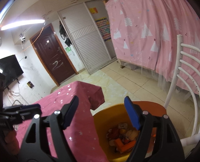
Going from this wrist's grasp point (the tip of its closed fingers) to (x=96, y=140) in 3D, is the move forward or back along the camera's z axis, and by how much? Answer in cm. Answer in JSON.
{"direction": "forward", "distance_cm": 5.5}

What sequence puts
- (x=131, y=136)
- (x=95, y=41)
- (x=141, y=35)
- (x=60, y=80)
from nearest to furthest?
(x=131, y=136) < (x=141, y=35) < (x=95, y=41) < (x=60, y=80)

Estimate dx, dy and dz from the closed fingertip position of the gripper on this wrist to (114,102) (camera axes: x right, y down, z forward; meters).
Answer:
(0.197, 0.324, 0.971)

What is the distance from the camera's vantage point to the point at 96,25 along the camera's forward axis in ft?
5.527

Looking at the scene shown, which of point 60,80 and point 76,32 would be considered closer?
point 76,32

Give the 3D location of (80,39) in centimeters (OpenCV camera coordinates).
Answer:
(-51.5, -96.7, 170.2)

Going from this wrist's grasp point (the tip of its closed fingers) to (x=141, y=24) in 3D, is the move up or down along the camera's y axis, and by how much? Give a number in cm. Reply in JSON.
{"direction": "up", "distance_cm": 78.9}

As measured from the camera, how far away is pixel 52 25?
1.656 meters

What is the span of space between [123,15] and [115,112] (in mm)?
1336

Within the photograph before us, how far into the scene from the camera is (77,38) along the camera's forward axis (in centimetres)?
165.7

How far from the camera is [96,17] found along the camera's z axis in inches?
63.92

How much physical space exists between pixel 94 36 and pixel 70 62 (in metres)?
1.201

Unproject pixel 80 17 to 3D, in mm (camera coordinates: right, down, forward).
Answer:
(-540, -1573, 1441)

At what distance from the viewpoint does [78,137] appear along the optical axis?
0.145 meters

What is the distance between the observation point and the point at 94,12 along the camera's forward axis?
1.544 m

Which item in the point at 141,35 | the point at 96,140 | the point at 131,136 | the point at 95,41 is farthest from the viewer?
the point at 95,41

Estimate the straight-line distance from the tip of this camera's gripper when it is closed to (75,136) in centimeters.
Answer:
12.6

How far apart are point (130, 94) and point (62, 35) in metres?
2.045

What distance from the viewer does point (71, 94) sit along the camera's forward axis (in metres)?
0.290

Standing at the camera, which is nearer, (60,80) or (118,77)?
(118,77)

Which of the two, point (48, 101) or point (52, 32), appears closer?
point (48, 101)

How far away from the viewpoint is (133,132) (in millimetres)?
301

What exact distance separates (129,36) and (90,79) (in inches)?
53.34

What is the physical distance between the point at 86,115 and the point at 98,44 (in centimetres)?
198.5

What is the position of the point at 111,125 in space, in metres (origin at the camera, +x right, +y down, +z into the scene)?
(0.054, 0.255, 0.358)

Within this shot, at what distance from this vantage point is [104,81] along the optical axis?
1.633 m
